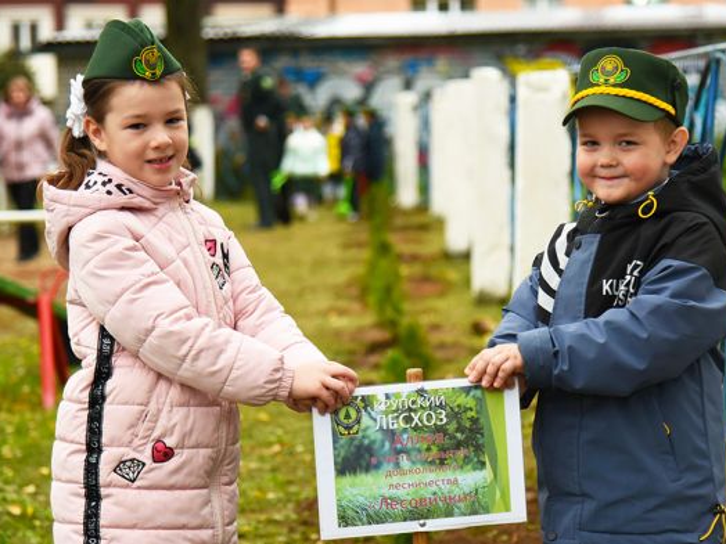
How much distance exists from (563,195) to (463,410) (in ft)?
18.8

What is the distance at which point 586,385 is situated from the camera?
105 inches

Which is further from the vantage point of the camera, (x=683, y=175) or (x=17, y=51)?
(x=17, y=51)

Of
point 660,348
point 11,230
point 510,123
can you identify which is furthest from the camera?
point 11,230

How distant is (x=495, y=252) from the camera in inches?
380

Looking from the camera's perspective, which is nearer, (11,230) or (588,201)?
(588,201)

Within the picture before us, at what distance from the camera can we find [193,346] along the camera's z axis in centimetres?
278

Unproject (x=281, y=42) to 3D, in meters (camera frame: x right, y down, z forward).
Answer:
(-1.52, -4.30, 26.34)

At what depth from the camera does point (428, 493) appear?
2.79 meters

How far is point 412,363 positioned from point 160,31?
2466 cm

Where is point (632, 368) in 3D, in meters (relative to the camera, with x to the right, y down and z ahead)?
(0.51, 0.18, 2.63)

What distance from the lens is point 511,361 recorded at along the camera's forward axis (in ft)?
8.88

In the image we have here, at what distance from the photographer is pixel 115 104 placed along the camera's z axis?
2.88 m

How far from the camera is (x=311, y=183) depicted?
69.3ft

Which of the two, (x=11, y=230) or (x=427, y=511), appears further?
(x=11, y=230)

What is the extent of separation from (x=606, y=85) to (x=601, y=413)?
25.3 inches

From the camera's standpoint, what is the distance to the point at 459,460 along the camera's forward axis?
279 centimetres

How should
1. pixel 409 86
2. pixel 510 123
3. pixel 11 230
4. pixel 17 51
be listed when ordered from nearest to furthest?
pixel 510 123
pixel 11 230
pixel 409 86
pixel 17 51

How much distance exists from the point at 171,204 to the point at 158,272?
195mm

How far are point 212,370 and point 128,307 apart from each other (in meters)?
0.21

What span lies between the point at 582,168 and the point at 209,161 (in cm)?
2060

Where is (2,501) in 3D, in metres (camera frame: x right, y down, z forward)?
(-1.33, 0.85, 5.19)

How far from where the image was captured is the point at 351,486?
2778 mm
